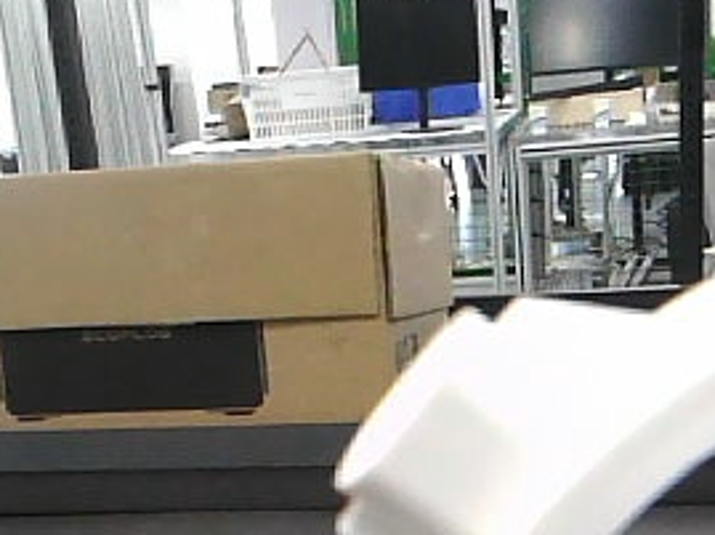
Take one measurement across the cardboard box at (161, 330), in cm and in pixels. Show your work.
Physical size ≈ 20.8 cm
Edge pixels: (152, 168), (167, 423)
Apparent size = √((167 - 152)² + (423 - 168)²) = 255 px
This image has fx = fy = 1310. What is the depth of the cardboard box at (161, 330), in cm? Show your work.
Distance = focal length × physical size / apparent size = 1310 × 20.8 / 255 = 106.9 cm
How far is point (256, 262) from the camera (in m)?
1.042
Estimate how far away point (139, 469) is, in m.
1.090
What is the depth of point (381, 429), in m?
0.090
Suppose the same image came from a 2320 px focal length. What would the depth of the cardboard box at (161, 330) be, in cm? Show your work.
Distance = focal length × physical size / apparent size = 2320 × 20.8 / 255 = 189.2 cm
